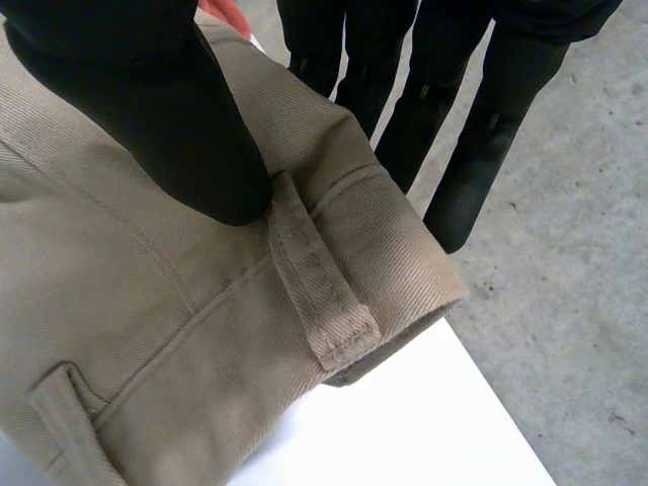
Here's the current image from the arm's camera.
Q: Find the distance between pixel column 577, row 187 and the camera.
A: 0.495 m.
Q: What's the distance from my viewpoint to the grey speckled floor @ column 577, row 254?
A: 0.492 m.
